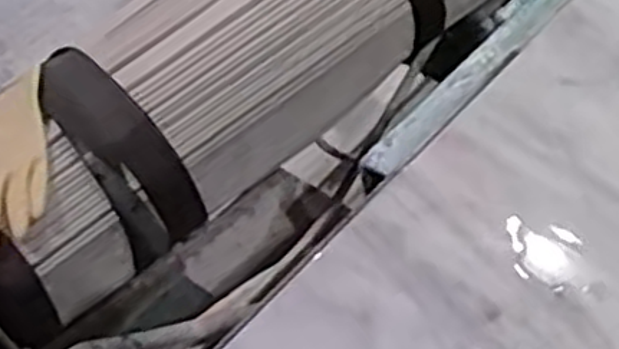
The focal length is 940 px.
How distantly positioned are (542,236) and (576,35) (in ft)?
0.855

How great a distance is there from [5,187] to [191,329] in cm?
23.2

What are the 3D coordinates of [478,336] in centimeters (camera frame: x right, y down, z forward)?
(12.7, 12.2, 69.5)

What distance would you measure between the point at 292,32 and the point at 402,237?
350 millimetres

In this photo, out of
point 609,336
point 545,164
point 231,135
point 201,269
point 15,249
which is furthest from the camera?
point 201,269

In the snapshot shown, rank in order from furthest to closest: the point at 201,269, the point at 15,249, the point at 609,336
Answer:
the point at 201,269 > the point at 15,249 > the point at 609,336

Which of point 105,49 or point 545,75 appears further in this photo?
point 105,49

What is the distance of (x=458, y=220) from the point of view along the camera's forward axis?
2.516 ft

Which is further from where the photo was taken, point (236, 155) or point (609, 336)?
point (236, 155)

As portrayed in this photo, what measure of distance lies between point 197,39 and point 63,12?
1027mm

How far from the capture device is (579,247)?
736 mm

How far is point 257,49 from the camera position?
40.05 inches

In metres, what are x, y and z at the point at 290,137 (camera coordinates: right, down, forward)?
(-0.020, -0.041, 1.052)

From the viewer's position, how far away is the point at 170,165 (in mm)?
966

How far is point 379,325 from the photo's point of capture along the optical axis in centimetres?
70.4

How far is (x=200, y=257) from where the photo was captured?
3.973ft

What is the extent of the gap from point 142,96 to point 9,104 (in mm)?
135

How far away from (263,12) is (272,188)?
0.316 metres

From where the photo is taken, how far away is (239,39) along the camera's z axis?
1020mm

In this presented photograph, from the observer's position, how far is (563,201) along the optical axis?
2.527 feet

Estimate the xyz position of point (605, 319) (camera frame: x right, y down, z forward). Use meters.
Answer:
(0.223, 0.109, 0.693)

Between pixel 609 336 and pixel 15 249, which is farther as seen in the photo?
pixel 15 249

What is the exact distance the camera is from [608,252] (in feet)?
2.402
